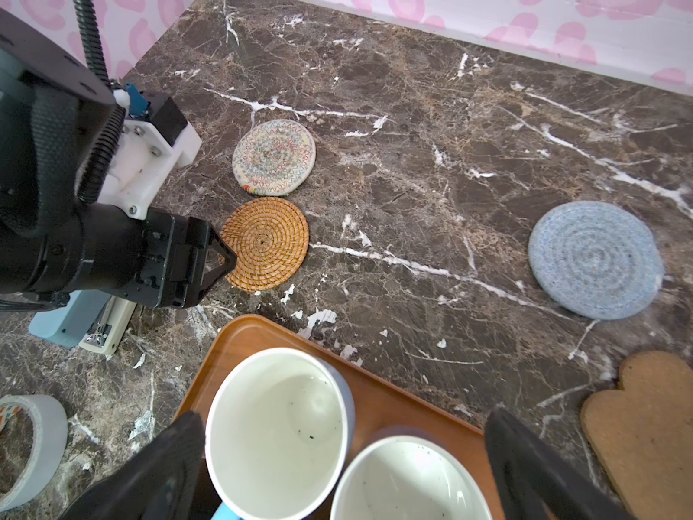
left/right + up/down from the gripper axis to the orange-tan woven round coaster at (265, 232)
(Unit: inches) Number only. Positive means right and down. (-3.3, 1.4)
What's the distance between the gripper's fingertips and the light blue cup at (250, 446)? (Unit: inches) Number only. 5.3
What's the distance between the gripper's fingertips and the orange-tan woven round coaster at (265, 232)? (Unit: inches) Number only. 10.3
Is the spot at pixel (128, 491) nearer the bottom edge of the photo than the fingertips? yes
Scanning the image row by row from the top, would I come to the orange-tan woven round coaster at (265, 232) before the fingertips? yes
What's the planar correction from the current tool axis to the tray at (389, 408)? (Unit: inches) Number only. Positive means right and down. (1.7, 5.2)
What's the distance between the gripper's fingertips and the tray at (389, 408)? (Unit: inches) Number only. 6.9
